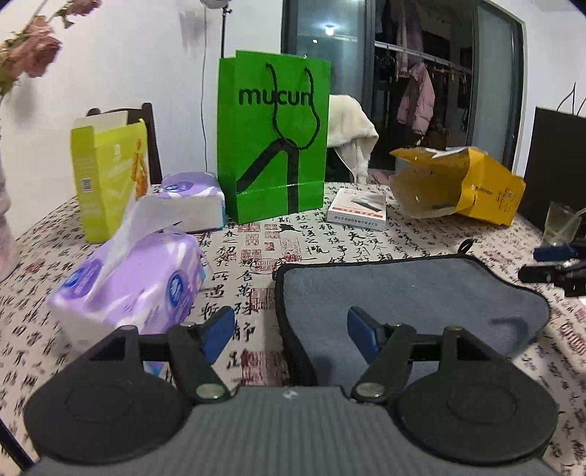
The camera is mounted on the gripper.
- Find out if the surface at (416, 313) is farther than 300 millimetres from the camera
(yes/no)
- No.
- In this image, is the surface at (183, 26) over 2000 millimetres away from the camera? (yes/no)
- No.
- How much extra distance from the camera does the surface at (210, 256) have compared with the surface at (295, 328)?
- 119 millimetres.
- The surface at (317, 136) vs the surface at (388, 107): is the first one farther from the camera? (yes/no)
- No.
- Find the distance between the surface at (416, 313) and the surface at (210, 256).
- 251 millimetres.
- Distance between the surface at (183, 26) and the surface at (295, 328) please
- 1726 millimetres.
- Compute the depth of the surface at (236, 227) in camera coordinates.
- 414 millimetres.
- Between the surface at (317, 136) and the surface at (236, 227), how far is it?
- 200 millimetres.
